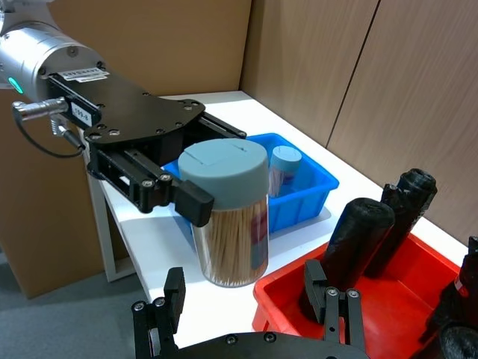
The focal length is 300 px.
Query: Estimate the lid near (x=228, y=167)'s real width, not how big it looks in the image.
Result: approx. 45 millimeters
